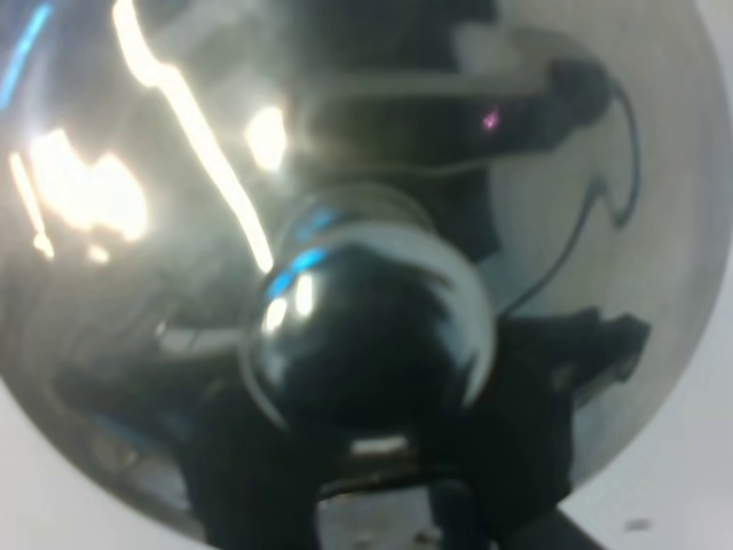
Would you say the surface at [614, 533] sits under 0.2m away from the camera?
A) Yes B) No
B
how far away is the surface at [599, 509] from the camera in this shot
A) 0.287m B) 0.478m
A
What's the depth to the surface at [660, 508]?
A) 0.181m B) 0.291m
B
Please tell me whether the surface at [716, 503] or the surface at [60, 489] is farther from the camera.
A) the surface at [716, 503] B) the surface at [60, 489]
A
